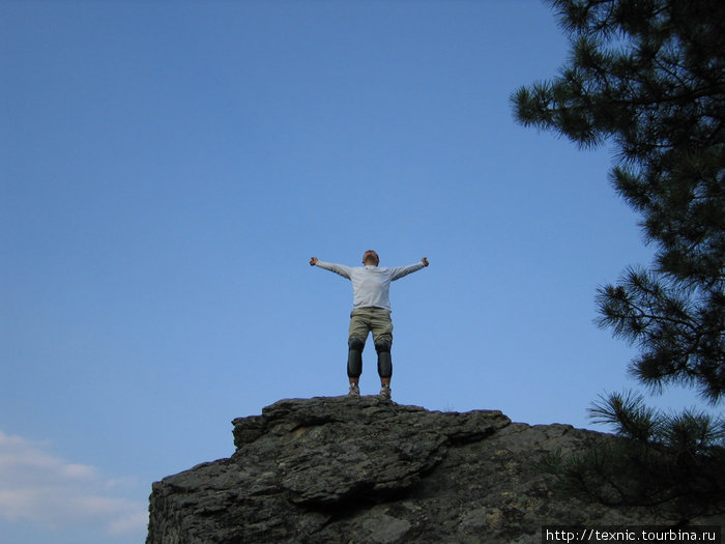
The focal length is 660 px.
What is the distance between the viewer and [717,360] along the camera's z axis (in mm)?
6750

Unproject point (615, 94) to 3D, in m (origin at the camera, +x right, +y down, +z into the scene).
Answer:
(3.15, -2.21, 8.21)

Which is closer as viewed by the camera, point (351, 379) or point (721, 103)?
point (721, 103)

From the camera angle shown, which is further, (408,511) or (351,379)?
(351,379)

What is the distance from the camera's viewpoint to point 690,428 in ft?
14.9

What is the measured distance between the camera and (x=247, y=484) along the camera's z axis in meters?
7.93

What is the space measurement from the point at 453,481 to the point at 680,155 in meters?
4.51

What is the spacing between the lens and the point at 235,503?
24.7ft

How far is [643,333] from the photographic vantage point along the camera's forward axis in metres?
7.07

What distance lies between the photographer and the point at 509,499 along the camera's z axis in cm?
717

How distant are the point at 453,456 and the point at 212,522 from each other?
9.89ft

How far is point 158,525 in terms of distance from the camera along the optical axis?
8117 millimetres

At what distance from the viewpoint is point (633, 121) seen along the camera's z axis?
326 inches

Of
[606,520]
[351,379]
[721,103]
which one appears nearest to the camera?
[606,520]

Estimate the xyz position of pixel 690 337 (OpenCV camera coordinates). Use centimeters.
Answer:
(339, 67, 681)

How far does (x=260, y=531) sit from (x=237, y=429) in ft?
8.66

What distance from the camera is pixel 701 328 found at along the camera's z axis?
22.2ft

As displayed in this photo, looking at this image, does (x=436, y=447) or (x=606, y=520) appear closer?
(x=606, y=520)

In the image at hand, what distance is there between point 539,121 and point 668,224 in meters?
2.14

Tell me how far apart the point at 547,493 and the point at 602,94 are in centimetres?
486

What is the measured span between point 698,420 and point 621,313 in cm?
269

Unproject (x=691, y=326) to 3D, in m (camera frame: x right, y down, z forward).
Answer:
(3.41, 0.57, 6.83)

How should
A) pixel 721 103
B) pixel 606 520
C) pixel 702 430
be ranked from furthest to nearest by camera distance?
pixel 721 103 → pixel 606 520 → pixel 702 430
